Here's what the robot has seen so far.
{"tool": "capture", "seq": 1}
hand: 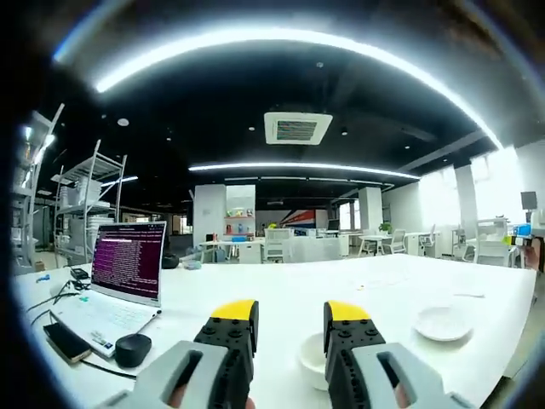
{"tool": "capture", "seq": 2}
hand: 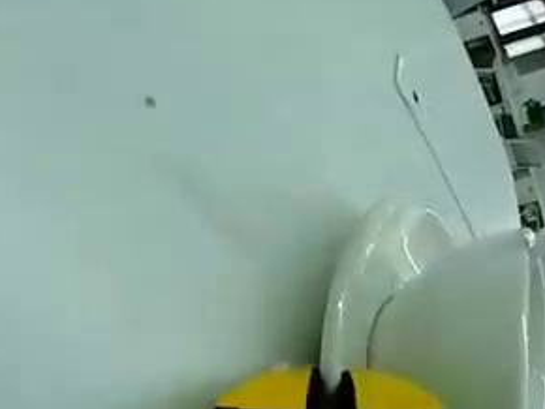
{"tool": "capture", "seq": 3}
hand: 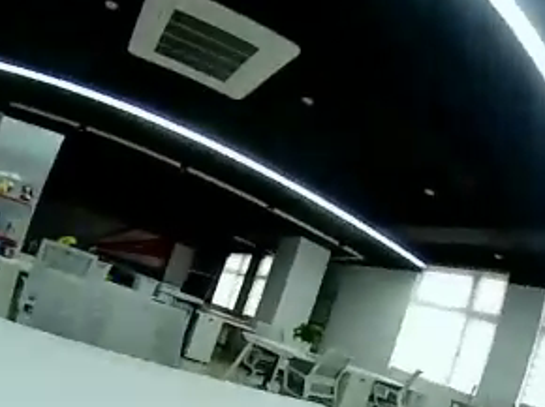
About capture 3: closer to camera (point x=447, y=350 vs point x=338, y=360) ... point x=338, y=360
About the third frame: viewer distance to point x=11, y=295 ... 2.4 m
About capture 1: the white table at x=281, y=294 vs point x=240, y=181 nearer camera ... the white table at x=281, y=294
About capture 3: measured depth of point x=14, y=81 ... 3.8 m
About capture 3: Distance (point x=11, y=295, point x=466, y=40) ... 3.4 m
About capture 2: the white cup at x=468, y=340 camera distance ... 0.1 m
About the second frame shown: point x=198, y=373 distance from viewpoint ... 0.1 m
